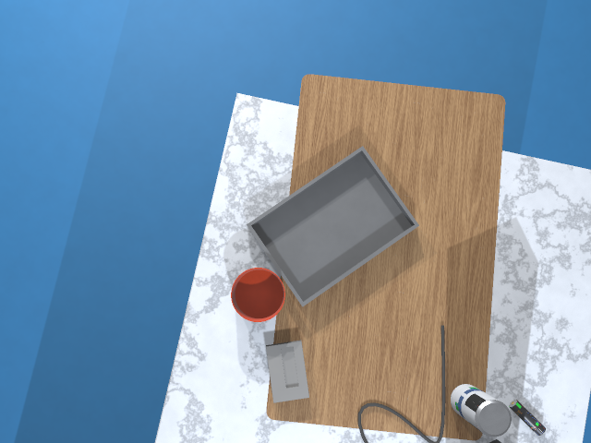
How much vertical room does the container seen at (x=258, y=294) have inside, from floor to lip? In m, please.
0.042 m
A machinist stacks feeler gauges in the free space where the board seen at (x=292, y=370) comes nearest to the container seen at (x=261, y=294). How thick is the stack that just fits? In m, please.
0.044 m
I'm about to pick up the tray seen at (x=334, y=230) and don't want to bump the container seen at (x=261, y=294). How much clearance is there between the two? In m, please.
0.005 m
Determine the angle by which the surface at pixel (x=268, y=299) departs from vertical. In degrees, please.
90°
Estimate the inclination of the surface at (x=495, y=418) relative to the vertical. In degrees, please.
90°
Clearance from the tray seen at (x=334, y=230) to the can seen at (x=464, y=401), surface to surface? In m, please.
0.258 m
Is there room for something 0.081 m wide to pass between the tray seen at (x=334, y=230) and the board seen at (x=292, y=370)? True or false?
false
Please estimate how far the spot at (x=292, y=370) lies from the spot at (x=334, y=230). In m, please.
0.247 m
